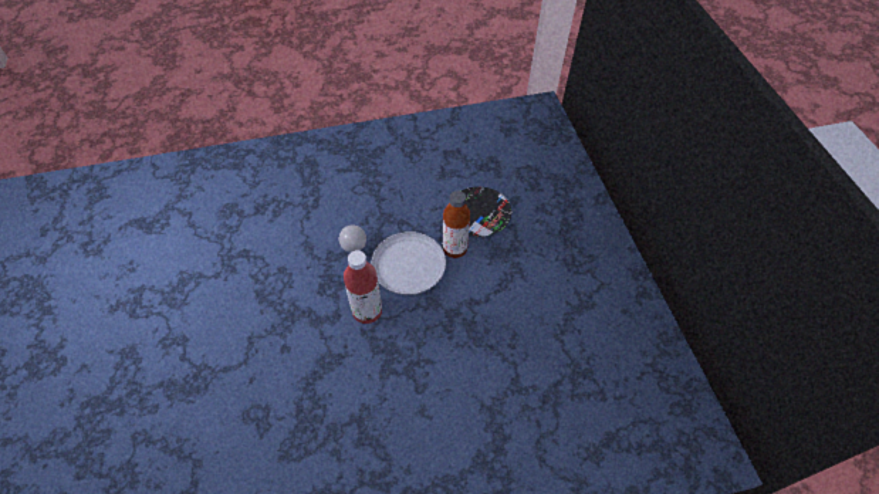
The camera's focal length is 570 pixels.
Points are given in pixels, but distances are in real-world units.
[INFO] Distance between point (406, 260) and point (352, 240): 11.8 centimeters
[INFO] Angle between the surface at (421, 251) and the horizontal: 1 degree
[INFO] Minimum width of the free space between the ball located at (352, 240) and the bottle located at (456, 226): 15.7 centimeters
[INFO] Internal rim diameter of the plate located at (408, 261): 14.8 centimeters
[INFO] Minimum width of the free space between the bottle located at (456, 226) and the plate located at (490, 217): 1.3 centimeters
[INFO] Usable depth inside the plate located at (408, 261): 1.4 centimeters
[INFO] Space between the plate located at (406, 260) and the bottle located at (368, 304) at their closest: 2.4 centimeters
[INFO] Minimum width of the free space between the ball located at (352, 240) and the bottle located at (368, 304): 9.8 centimeters
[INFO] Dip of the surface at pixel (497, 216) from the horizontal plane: 2 degrees
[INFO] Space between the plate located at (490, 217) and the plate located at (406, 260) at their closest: 6.2 centimeters
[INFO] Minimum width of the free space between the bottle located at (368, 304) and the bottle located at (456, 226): 17.3 centimeters
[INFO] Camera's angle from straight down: 35 degrees
